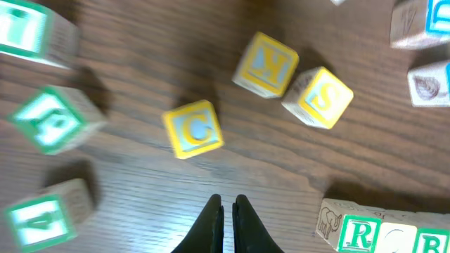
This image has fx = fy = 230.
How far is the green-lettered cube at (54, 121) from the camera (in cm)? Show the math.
True span ≈ 4.1 cm
Edge pixels: (31, 141), (85, 96)
Span in the image = √((85 − 31)² + (141 − 96)²) = 70 px
Depth = focal length × true span ÷ span in the image = 230 × 4.1 ÷ 70 = 13.5 cm
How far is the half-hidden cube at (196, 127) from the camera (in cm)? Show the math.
True span ≈ 3.1 cm
Edge pixels: (169, 137), (217, 121)
Span in the image = √((217 − 169)² + (137 − 121)²) = 51 px
Depth = focal length × true span ÷ span in the image = 230 × 3.1 ÷ 51 = 14.0 cm
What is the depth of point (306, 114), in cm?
15.7
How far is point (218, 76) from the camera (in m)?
0.170
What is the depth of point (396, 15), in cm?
18.0
